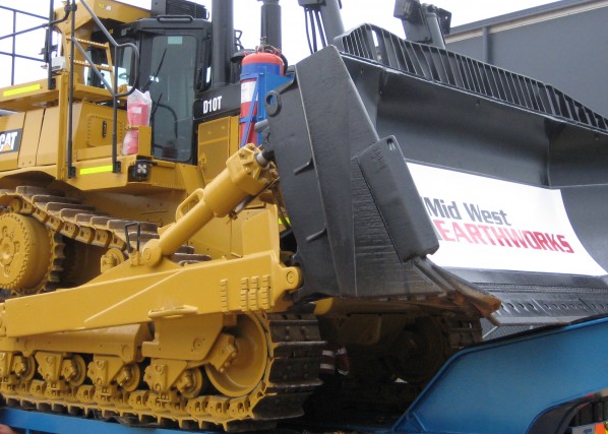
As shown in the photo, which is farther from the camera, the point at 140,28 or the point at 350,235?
the point at 140,28

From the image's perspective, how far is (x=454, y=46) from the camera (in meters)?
13.3

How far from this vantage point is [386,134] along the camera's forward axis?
5.40 metres

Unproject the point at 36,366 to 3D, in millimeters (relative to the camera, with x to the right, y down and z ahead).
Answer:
(-2245, 1253, 7735)

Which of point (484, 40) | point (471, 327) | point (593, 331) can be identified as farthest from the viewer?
point (484, 40)

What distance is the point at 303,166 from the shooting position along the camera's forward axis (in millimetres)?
5278

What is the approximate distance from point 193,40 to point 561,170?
333 centimetres

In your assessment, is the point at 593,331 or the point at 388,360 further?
the point at 388,360

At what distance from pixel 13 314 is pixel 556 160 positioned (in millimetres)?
4363

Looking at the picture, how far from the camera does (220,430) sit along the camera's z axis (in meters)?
6.30

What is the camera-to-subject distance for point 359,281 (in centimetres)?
493

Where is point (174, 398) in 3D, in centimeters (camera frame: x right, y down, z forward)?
(-91, 127, 645)

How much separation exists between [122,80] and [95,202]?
3.60 feet

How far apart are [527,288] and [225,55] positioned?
363 cm

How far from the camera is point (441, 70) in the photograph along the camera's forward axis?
5.90 metres

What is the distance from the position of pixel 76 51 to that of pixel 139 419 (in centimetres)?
355

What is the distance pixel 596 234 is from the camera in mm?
6265

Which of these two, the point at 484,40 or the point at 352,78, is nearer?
the point at 352,78

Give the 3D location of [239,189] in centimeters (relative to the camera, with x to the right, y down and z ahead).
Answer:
(-40, -17, 575)

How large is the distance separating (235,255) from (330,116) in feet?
6.91

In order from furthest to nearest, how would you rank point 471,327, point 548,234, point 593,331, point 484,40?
point 484,40, point 471,327, point 548,234, point 593,331

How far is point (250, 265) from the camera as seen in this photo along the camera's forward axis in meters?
5.53

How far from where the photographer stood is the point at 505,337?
218 inches
